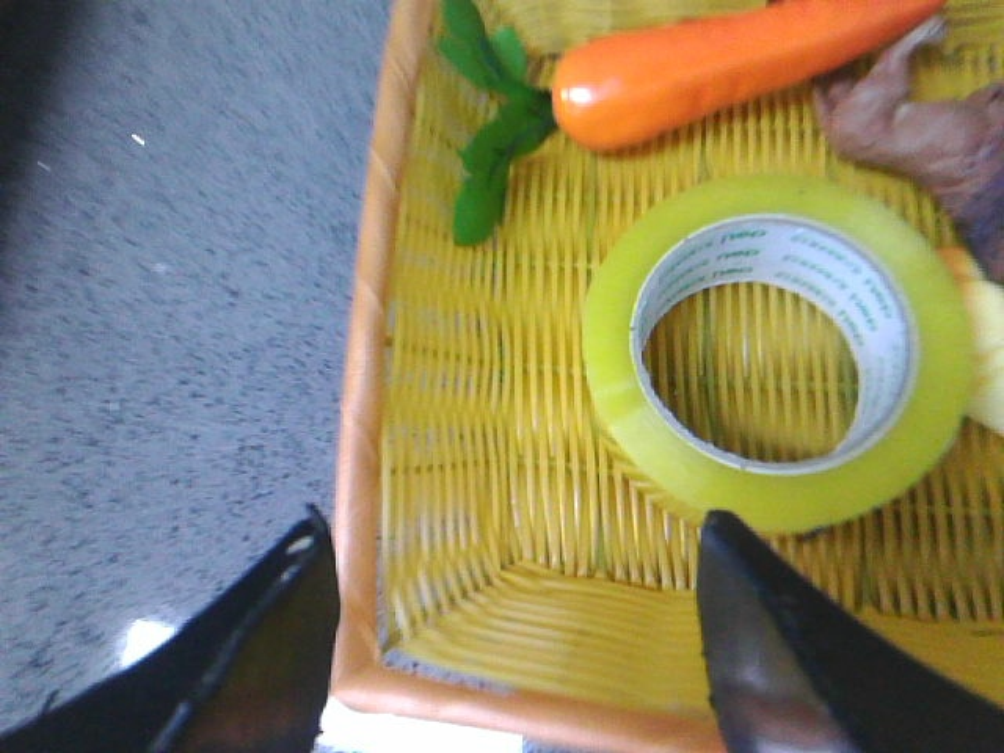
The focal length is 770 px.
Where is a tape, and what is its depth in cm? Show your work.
Position in the image: (807, 236)
Edges: (586, 366), (969, 341)
Size in pixels = sqrt((969 - 586)**2 + (366 - 341)**2) = 384 px
True size ~ 11.0 cm
Distance = focal length * true size / size in pixels = 770 * 11.0 / 384 = 22.1 cm
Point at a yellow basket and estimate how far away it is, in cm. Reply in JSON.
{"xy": [510, 557], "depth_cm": 26.9}
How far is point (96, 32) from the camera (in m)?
0.394
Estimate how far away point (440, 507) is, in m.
0.254
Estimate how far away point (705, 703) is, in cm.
19.9
